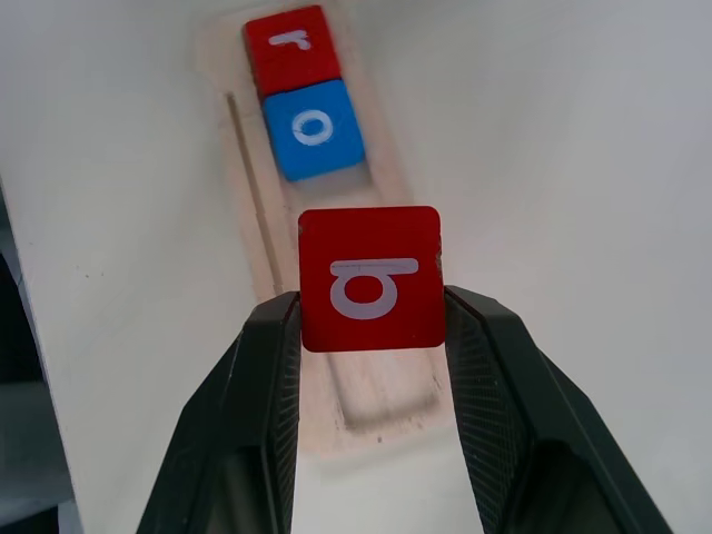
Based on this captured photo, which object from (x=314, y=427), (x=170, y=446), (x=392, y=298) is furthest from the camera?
(x=314, y=427)

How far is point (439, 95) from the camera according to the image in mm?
172

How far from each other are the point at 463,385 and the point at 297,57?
135mm

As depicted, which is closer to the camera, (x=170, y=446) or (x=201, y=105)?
(x=170, y=446)

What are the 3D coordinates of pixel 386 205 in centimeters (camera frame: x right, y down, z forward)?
(1.4, -2.3, 16.2)

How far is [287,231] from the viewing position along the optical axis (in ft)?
0.516

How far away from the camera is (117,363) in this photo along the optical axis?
15.9cm

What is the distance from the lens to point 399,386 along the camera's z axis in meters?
0.151

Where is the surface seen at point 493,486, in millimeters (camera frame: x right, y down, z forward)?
(23, 35, 70)

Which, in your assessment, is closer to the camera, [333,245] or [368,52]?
[333,245]

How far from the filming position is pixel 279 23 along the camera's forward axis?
6.58 inches

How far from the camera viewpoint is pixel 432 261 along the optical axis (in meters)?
0.099

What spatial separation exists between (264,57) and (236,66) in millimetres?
13

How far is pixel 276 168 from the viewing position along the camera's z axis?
162 mm

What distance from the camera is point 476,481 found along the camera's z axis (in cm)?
7.8

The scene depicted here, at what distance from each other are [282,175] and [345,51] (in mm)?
58

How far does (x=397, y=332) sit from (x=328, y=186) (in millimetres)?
82

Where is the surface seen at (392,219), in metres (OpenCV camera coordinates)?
(0.010, -0.011, 0.101)

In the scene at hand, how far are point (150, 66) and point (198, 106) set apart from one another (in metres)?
0.028

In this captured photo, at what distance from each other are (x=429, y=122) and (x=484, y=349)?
0.395 feet

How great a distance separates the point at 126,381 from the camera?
158 mm

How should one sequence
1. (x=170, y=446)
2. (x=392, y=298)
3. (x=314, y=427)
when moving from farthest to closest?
(x=314, y=427)
(x=392, y=298)
(x=170, y=446)
